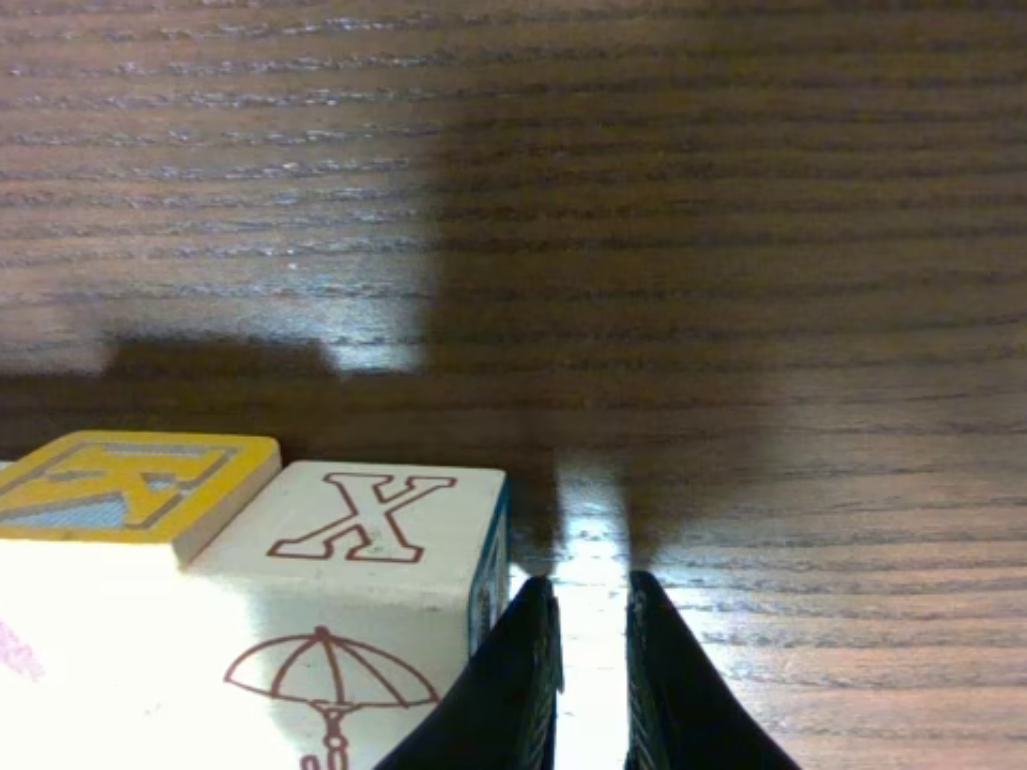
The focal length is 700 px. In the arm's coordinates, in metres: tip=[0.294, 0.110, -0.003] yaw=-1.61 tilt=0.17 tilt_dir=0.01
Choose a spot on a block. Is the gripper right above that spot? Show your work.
Block: at (39, 557)
Spot straight below the gripper: (573, 599)
Gap right in the image ~ -0.056 m
Gap up in the image ~ 0.021 m
Image right, in the arm's axes = (cos(yaw), sin(yaw)) = (cos(-1.61), sin(-1.61)) = (-0.039, -0.999)
Image up, in the arm's axes = (-sin(yaw), cos(yaw)) = (0.999, -0.039)
Move = gap right * image right + gap up * image up = -0.056 * (-0.039, -0.999) + 0.021 * (0.999, -0.039) = (0.023, 0.055) m
Goal = tip + move = (0.294, 0.110) + (0.023, 0.055) = (0.317, 0.165) m
Distance to move = sqrt(0.023**2 + 0.055**2) = 0.060 m
Lined up (within 0.02 m)? 0.060 >= 0.02, so no
